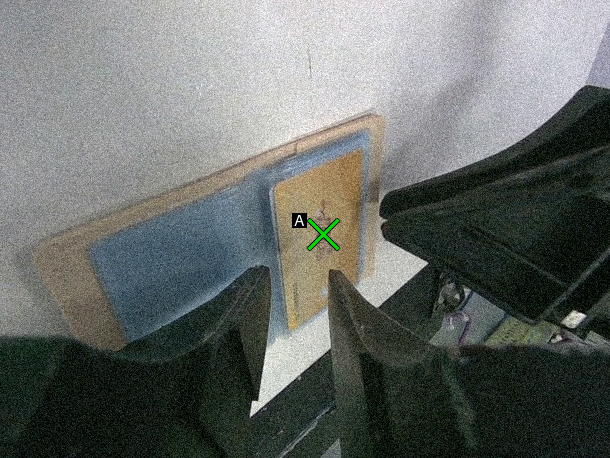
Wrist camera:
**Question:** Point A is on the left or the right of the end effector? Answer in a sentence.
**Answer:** Measured against the claw, point A lies right.

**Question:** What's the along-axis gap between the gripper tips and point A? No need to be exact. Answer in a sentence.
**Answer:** The along-axis distance from the fingertips to point A works out to 36 mm.

